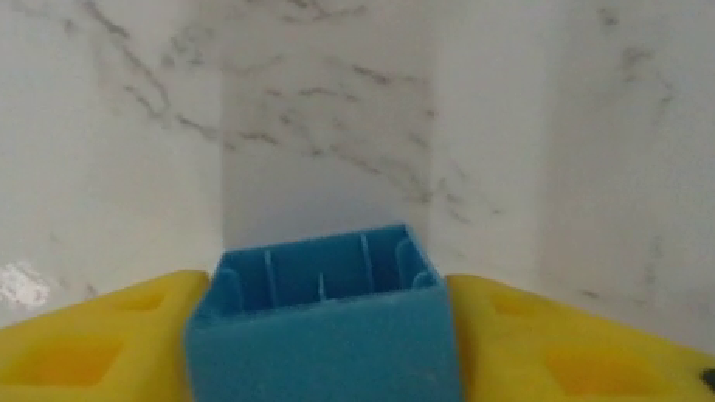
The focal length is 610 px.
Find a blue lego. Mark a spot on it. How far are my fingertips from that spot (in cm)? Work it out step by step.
Where the fingertips would meet: at (326, 304), depth ≈ 9.5 cm
Blue lego: at (320, 343), depth ≈ 7.2 cm
Ahead = object depth - fingertip depth = 7.2 - 9.5 = -2.3 cm
Right of the fingertips ≈ -0.1 cm
Down from the fingertips ≈ -0.3 cm
Distance = √(ahead² + right² + down²) = √((-2.3)² + (-0.1)² + (-0.3)²) = 2.3 cm
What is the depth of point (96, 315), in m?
0.075
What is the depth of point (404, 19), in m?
0.101
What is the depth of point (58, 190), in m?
0.102
